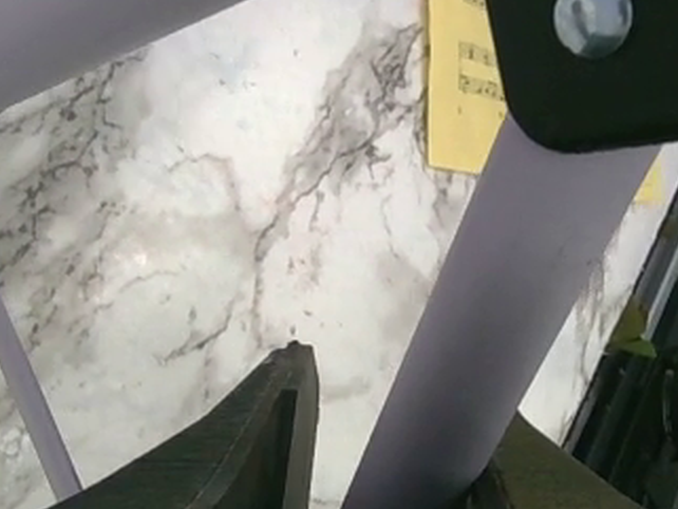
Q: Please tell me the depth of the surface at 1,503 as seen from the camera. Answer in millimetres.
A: It's 228 millimetres away.
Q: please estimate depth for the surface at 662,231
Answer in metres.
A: Estimated at 0.515 metres.
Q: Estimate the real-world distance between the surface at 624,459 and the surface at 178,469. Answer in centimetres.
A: It comes to 39.3 centimetres.
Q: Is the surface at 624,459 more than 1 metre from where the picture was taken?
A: Nope.
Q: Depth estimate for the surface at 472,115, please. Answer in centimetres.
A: Somewhere near 37.3 centimetres.
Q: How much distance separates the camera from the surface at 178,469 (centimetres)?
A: About 9.1 centimetres.
